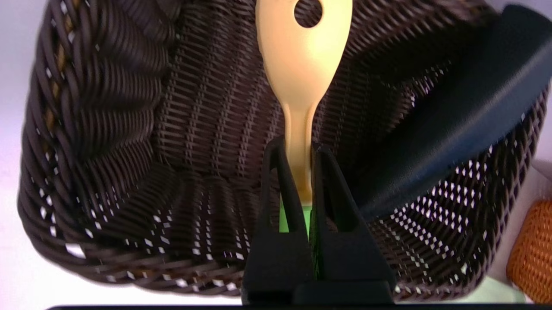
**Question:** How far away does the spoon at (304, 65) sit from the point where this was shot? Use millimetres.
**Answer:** 111 millimetres

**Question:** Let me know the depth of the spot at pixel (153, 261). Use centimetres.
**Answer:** 10.9 centimetres

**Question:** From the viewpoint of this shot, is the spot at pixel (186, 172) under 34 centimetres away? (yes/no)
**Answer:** yes

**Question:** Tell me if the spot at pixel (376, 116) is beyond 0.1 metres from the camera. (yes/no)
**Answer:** yes

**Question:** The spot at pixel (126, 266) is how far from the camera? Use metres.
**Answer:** 0.105 metres

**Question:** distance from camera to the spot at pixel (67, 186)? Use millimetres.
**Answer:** 103 millimetres

